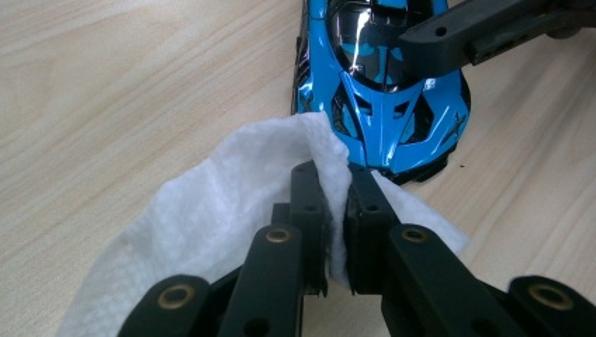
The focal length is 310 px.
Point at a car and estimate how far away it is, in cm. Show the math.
Location: (398, 114)
Edge pixels: (293, 91), (468, 91)
Size in the image = 468 - 293 = 175 px
True size ~ 6.6 cm
Depth = focal length * true size / size in the image = 310 * 6.6 / 175 = 11.7 cm
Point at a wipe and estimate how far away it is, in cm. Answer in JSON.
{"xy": [189, 235], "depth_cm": 8.8}
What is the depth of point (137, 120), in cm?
12.2
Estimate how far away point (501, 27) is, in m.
0.094
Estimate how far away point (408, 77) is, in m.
0.115
